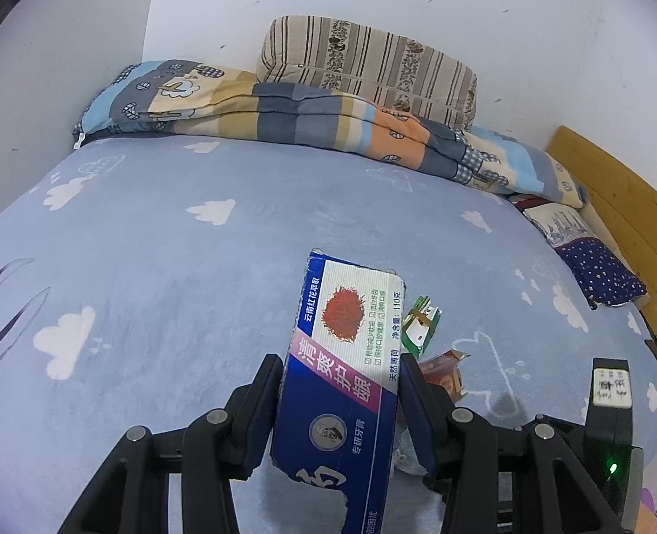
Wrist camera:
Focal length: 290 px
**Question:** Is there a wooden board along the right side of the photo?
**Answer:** Yes, a wooden board runs along the right side.

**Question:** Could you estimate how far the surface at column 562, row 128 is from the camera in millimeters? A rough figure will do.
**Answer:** It's 951mm away.

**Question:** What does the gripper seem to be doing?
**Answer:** It seems to be picking up or holding a printed box over the bed.

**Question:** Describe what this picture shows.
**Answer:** A black two-fingered gripper has a blue and white printed box between its fingers above a bed with a pale blue sheet, with pillows and a folded quilt at the far end.

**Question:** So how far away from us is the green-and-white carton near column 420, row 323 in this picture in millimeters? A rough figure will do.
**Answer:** That's 312mm.

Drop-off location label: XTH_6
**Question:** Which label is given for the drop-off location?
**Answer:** The drop-off location label is XTH_6.

